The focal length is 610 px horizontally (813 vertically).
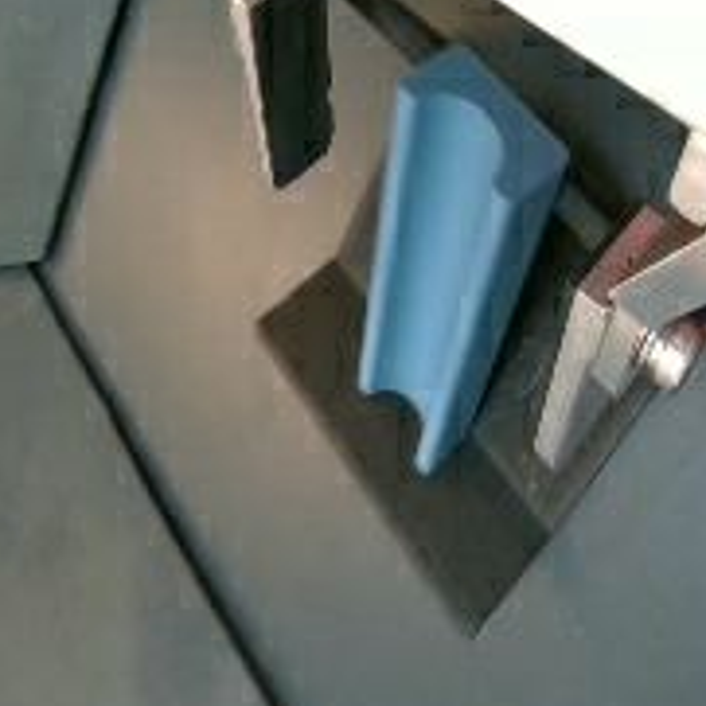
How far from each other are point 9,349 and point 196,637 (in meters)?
0.179

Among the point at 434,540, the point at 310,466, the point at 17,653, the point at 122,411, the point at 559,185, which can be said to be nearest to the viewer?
the point at 559,185

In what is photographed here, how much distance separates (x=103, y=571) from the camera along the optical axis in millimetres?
315

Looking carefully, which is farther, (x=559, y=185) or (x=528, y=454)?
(x=528, y=454)

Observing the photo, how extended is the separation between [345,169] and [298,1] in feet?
0.391

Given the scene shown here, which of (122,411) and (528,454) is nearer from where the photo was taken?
(528,454)

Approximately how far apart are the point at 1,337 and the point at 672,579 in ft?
1.205

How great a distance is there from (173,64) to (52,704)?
24.1 centimetres

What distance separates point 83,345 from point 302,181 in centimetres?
17.8

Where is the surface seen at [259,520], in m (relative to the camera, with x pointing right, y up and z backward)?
(-0.045, -0.061, -0.297)

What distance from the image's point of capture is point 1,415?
352 mm

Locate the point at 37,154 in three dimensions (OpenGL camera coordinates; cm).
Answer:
(-17.8, 8.4, -35.5)

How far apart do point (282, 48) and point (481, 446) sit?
0.127m

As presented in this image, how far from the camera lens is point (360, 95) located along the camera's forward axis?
0.252m

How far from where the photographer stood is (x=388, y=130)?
0.804 feet

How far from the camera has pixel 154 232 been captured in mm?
329

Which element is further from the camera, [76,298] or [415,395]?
[76,298]

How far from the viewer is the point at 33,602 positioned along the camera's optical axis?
310 millimetres

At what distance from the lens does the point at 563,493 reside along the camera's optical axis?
204 mm

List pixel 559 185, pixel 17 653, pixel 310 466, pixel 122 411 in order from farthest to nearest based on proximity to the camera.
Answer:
pixel 122 411 → pixel 17 653 → pixel 310 466 → pixel 559 185

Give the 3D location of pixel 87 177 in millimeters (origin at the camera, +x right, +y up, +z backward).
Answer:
(-151, 75, -359)

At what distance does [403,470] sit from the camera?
21.6 cm

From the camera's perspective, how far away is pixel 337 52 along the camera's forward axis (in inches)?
10.11
